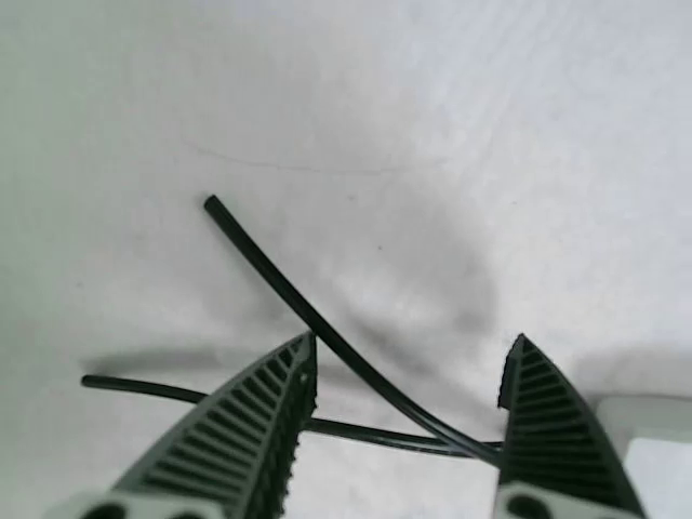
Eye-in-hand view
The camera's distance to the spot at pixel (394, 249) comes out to 121 millimeters.
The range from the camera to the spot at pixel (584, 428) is 93 millimeters.
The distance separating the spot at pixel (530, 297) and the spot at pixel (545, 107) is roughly 46 millimeters.
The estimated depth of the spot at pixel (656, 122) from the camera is 108 millimeters.
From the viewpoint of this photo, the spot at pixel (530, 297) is 124 millimeters away.
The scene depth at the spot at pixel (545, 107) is 109 millimeters.
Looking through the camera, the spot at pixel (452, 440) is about 124 millimeters away.
